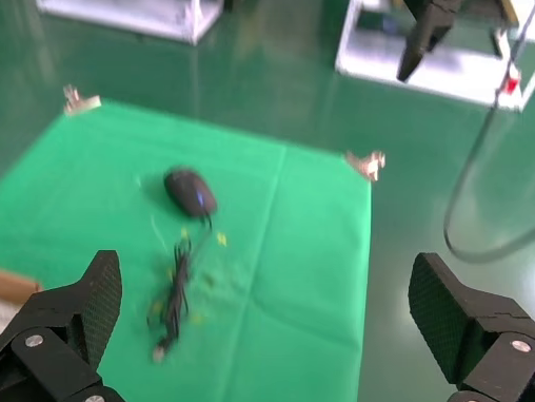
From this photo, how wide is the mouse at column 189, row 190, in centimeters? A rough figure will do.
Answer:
I'd say 6 cm.
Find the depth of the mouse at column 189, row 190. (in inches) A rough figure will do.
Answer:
That's 29 in.
